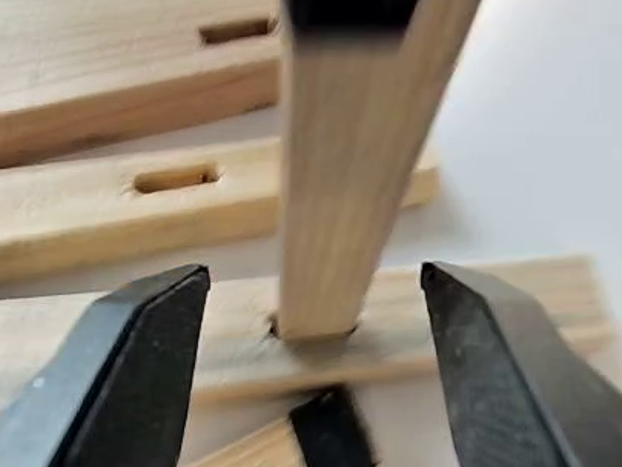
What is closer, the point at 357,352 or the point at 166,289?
the point at 166,289

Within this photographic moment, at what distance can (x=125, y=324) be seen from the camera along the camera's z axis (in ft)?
0.227

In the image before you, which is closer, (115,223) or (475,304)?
(475,304)

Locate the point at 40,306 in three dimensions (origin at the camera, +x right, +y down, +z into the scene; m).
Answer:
(-0.080, 0.022, 0.142)

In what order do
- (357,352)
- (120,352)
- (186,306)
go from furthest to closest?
(357,352) → (186,306) → (120,352)

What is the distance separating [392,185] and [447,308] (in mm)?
25

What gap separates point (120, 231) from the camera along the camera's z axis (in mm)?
158

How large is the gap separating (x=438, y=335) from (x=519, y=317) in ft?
0.081

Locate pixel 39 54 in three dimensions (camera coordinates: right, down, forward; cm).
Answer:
(-10.7, -7.0, 19.0)

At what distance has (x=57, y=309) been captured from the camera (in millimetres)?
141

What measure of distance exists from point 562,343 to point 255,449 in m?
0.089

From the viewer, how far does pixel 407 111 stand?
0.235ft

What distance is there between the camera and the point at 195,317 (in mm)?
91

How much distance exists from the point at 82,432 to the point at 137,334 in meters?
0.016

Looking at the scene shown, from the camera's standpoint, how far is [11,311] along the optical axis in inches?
5.53

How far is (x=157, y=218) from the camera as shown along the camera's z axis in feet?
0.524

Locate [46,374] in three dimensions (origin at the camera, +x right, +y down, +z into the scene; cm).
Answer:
(-3.4, 1.8, 6.2)

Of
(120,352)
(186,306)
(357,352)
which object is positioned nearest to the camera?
(120,352)

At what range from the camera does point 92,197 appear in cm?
16.1

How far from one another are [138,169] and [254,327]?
0.075m

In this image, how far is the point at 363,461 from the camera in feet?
0.412

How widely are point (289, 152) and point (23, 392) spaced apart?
0.162 ft

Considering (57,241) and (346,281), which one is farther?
(57,241)
